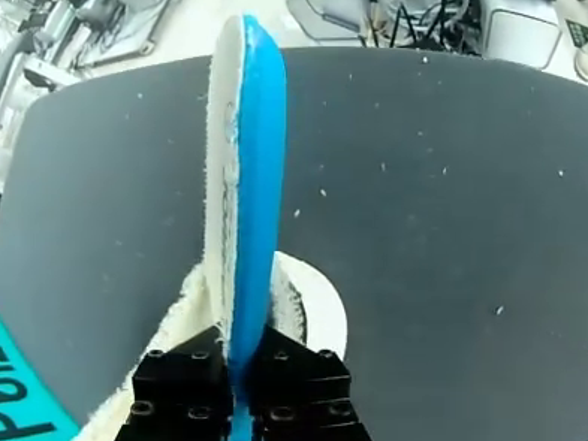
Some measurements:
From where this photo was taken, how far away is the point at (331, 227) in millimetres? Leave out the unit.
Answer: 163
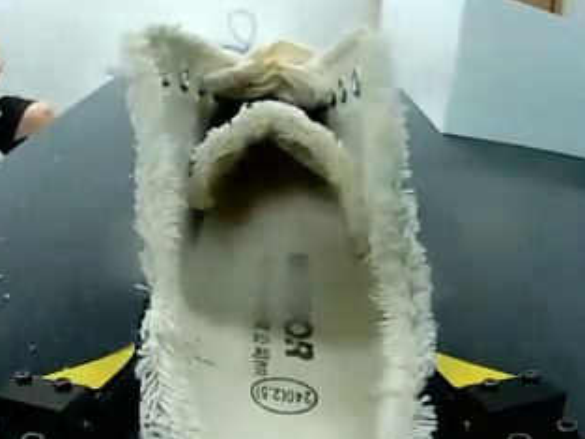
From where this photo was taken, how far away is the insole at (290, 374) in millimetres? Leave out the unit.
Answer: 101
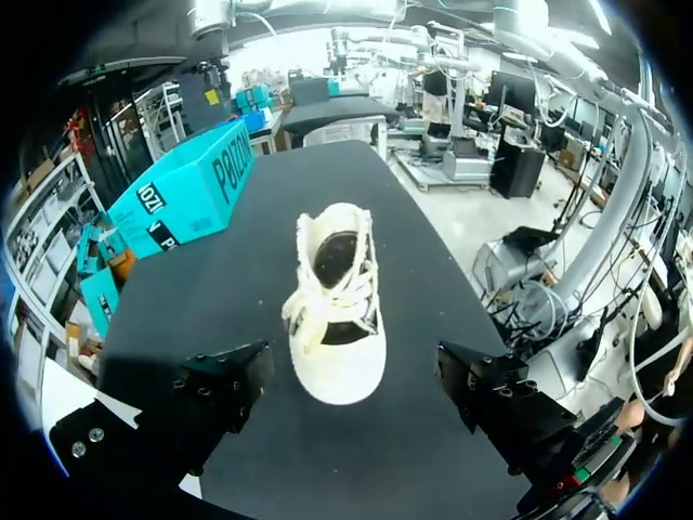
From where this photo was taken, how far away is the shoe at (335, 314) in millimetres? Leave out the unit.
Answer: 192
